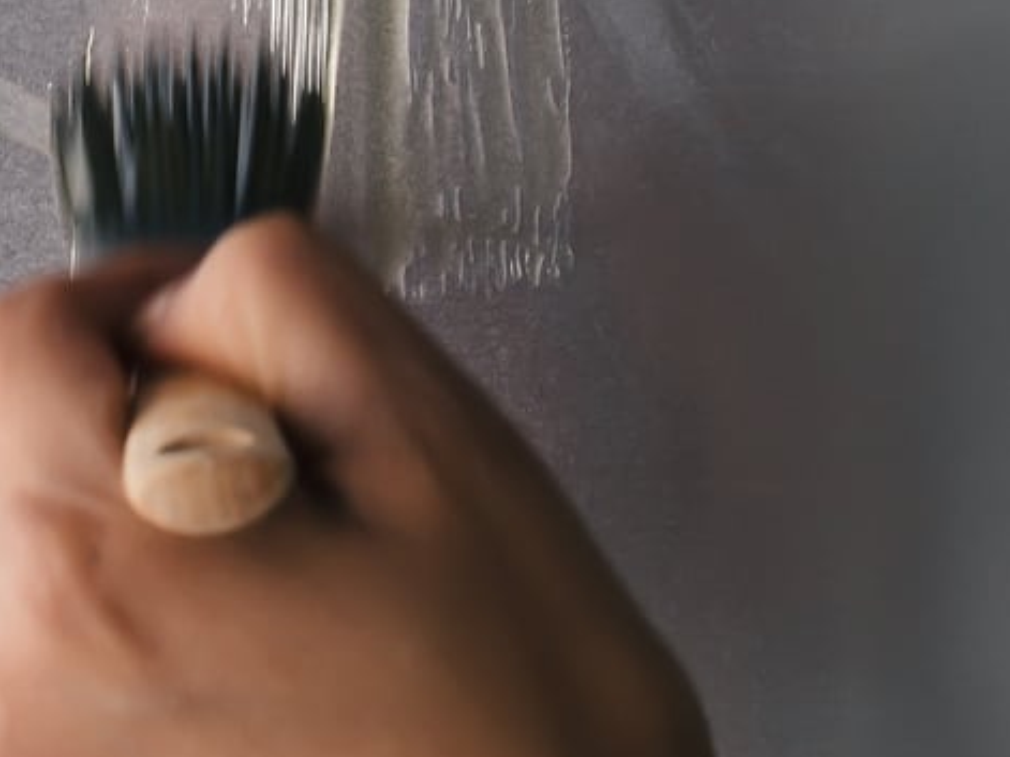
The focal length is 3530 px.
The pastry brush: how wide? I need it in cm.
Answer:
3.3 cm.
How far away from the viewer does the pastry brush sit? I need it in cm.
Answer:
47.7 cm.
